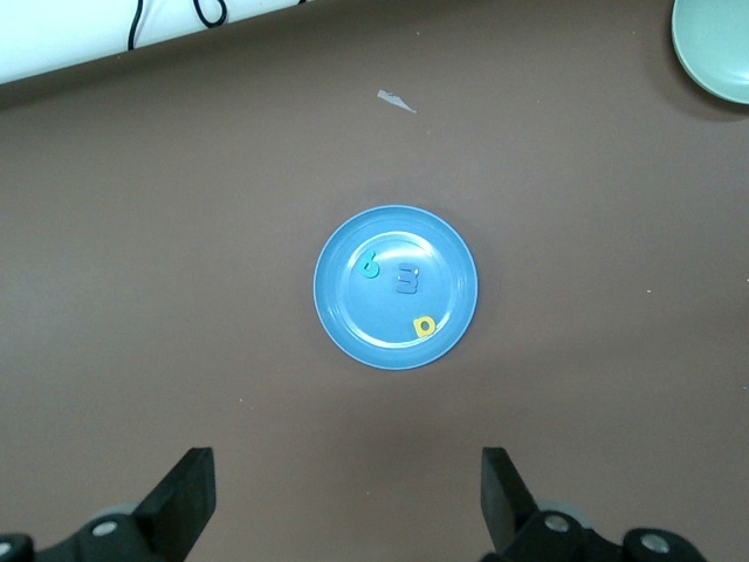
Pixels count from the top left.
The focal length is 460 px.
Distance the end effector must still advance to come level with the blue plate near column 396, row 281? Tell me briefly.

About 400 millimeters, forward only.

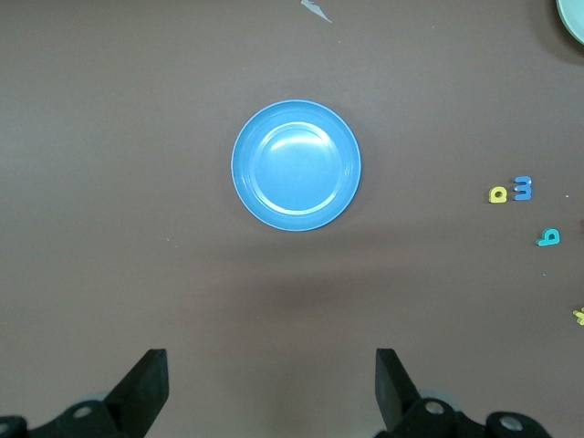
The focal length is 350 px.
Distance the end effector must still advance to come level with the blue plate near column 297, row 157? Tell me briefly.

About 398 millimeters, forward only.

